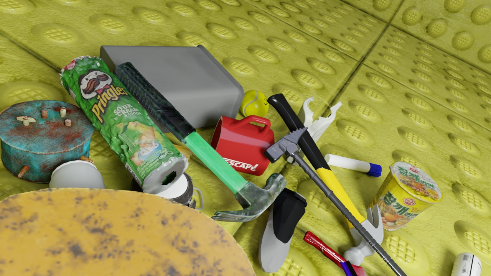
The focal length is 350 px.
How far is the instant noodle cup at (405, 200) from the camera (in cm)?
65.3
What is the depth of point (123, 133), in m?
0.459
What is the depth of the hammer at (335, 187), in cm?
62.8
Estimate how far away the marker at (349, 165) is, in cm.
77.1
